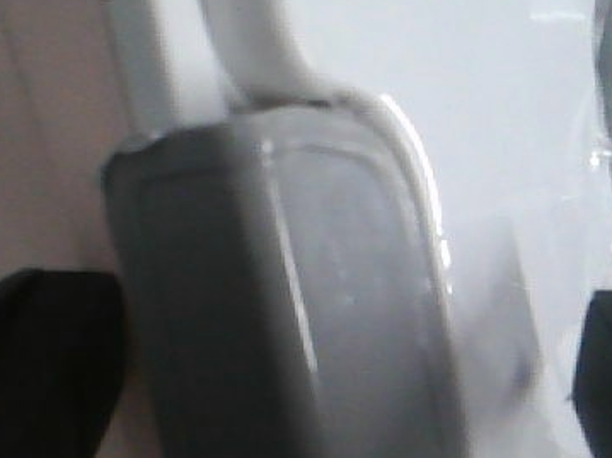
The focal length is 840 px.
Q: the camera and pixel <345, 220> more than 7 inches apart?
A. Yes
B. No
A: B.
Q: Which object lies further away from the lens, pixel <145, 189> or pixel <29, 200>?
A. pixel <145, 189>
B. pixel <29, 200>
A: B.
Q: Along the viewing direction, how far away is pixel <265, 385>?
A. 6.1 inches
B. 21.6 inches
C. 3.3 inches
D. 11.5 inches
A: C.
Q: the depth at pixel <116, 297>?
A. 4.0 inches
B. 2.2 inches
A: A.
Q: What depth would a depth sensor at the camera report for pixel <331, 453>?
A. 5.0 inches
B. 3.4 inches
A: B.
